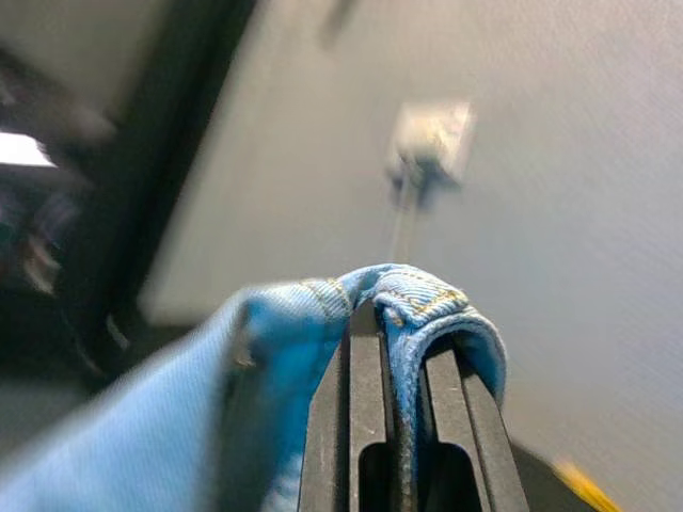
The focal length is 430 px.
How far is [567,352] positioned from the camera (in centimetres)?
37.6

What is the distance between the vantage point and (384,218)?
521mm

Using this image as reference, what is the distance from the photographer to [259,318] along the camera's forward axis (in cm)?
10.3

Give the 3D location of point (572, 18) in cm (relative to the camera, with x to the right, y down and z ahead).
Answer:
(25.4, -25.6, 47.3)

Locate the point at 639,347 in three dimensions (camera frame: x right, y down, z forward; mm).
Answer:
(241, 77, 347)

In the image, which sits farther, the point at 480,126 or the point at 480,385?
the point at 480,126

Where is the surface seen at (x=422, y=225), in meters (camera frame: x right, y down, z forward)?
(0.091, -0.029, 0.492)

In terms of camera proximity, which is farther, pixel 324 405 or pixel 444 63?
pixel 444 63

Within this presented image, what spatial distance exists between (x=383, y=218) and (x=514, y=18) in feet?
0.943

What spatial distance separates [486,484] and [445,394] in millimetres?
15

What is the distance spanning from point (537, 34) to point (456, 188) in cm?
20.3

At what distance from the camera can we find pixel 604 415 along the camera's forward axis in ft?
1.140

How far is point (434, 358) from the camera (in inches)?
3.08

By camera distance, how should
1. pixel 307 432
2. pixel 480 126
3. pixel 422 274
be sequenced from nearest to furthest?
pixel 307 432 < pixel 422 274 < pixel 480 126

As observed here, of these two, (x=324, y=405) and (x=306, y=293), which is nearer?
(x=324, y=405)

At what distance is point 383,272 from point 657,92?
0.432m

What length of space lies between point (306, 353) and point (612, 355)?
34.8cm

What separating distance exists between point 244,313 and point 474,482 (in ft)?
0.202

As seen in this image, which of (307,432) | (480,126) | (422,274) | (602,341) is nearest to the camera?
(307,432)

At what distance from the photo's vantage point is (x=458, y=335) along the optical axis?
84 millimetres

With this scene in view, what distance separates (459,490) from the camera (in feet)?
0.217

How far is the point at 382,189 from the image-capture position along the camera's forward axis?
0.536 metres

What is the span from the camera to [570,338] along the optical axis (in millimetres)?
378
